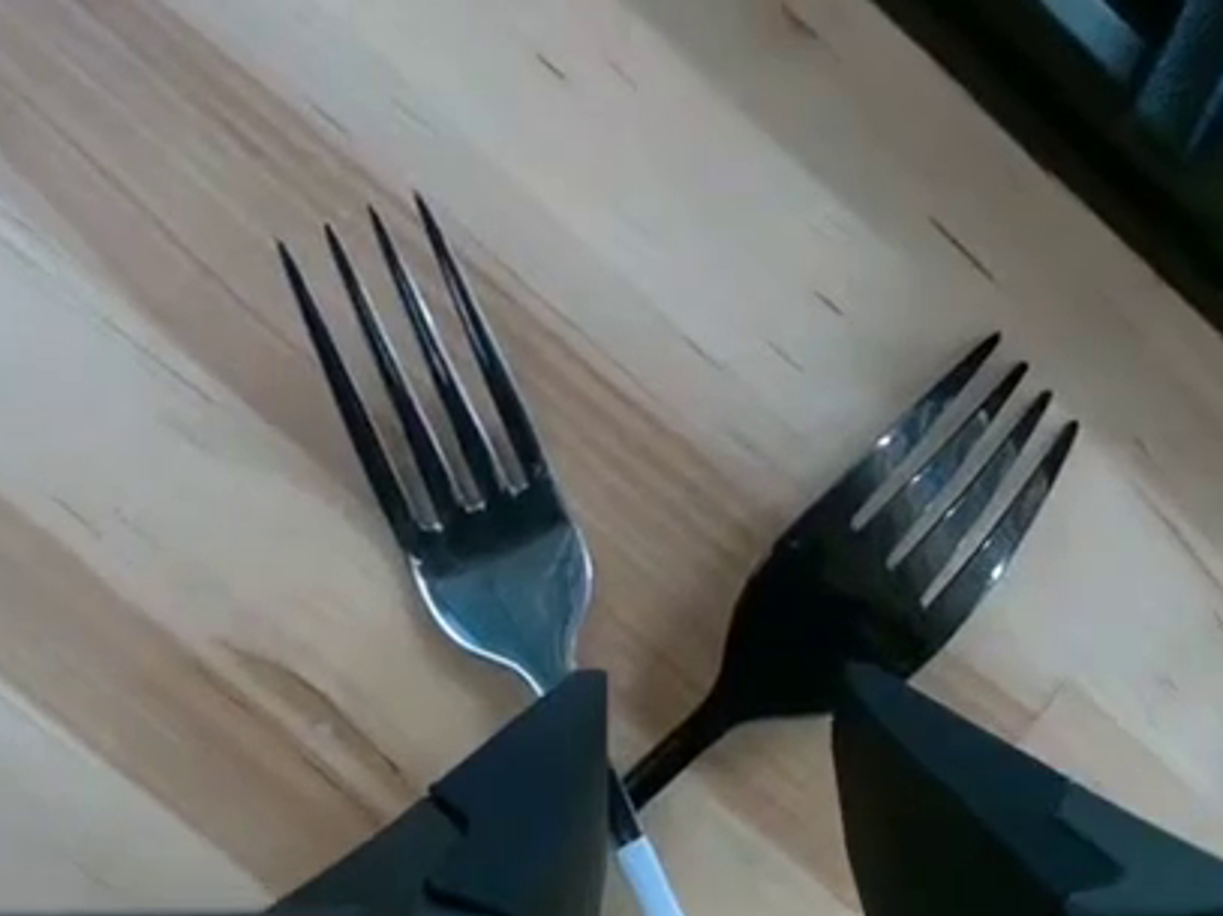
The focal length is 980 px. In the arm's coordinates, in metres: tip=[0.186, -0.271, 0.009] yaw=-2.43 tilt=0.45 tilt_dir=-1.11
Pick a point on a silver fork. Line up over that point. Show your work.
Silver fork: pixel (488, 539)
Going straight down, the gripper lands at: (691, 691)
Gap right in the picture ≈ -0.026 m
Gap up in the picture ≈ 0.020 m
Picture right, in the arm's axes = (cos(yaw), sin(yaw)) = (cos(-2.43), sin(-2.43)) = (-0.757, -0.653)
Picture up, in the arm's axes = (-sin(yaw), cos(yaw)) = (0.653, -0.757)
Move = gap right * picture right + gap up * picture up = -0.026 * (-0.757, -0.653) + 0.020 * (0.653, -0.757) = (0.033, 0.002) m
Goal = tip + move = (0.186, -0.271) + (0.033, 0.002) = (0.219, -0.269) m
Length of the move = sqrt(0.033^2 + 0.002^2) = 0.033 m
Already lined up (within 0.02 m)? 0.033 >= 0.02, so no
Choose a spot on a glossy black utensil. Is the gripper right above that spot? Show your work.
Glossy black utensil: pixel (836, 605)
Going straight down, the gripper lands at: (691, 691)
Gap right in the picture ≈ 0.019 m
Gap up in the picture ≈ 0.011 m
Picture right, in the arm's axes = (cos(yaw), sin(yaw)) = (cos(-2.43), sin(-2.43)) = (-0.757, -0.653)
Picture up, in the arm's axes = (-sin(yaw), cos(yaw)) = (0.653, -0.757)
Move = gap right * picture right + gap up * picture up = 0.019 * (-0.757, -0.653) + 0.011 * (0.653, -0.757) = (-0.007, -0.021) m
Goal = tip + move = (0.186, -0.271) + (-0.007, -0.021) = (0.179, -0.292) m
Length of the move = sqrt((-0.007)^2 + (-0.021)^2) = 0.022 m
Lined up (within 0.02 m)? 0.022 >= 0.02, so no
